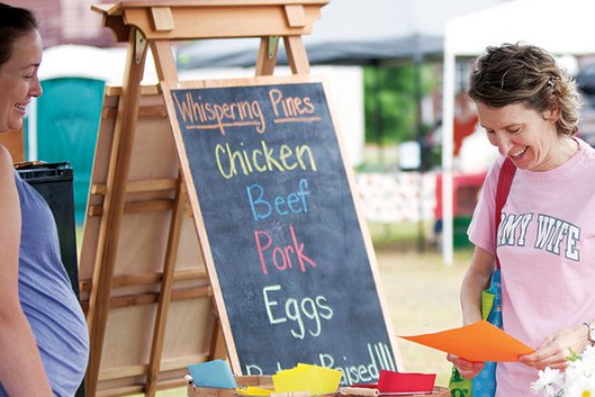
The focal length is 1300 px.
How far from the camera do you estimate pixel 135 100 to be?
461 centimetres

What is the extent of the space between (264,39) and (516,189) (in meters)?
2.08

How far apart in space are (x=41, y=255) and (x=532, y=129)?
111cm

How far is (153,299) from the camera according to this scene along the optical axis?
4.99m

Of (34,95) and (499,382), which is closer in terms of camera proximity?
(34,95)

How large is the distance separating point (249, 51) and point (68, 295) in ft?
34.7

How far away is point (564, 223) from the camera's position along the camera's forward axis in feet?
9.31

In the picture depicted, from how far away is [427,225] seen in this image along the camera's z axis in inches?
610

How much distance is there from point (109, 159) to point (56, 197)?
73 cm

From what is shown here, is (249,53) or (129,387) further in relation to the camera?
(249,53)

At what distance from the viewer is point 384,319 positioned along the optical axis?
4592mm

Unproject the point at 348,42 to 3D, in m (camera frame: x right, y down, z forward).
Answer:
(0.50, -1.54, 12.79)

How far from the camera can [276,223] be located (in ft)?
14.9

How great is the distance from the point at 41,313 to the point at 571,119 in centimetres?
125

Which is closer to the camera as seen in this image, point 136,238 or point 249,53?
point 136,238

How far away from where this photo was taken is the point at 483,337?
2541 mm

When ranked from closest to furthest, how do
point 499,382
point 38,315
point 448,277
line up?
point 38,315 → point 499,382 → point 448,277

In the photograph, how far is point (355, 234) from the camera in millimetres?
4675

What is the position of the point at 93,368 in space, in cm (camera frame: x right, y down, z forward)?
(-76, 63, 486)

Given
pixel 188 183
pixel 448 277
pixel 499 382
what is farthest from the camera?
pixel 448 277

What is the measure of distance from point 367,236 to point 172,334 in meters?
0.97

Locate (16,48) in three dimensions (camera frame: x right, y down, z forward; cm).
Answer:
(-52, -27, 240)

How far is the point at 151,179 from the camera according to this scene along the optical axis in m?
4.85
